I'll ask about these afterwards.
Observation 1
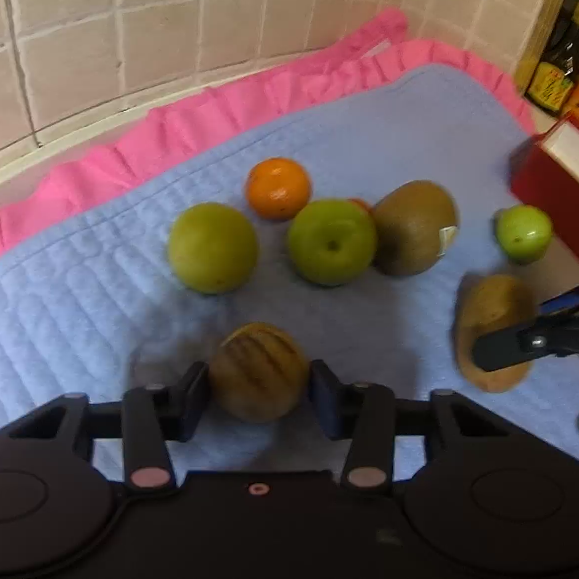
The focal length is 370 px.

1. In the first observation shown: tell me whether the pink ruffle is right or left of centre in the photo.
left
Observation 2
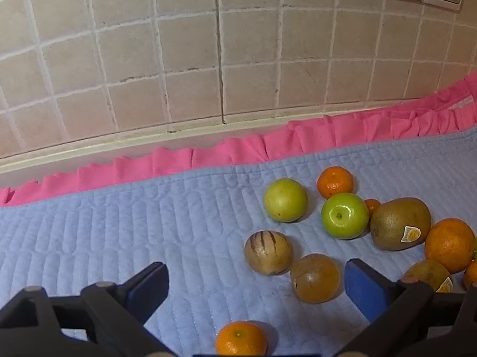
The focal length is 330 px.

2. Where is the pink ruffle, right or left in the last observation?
right
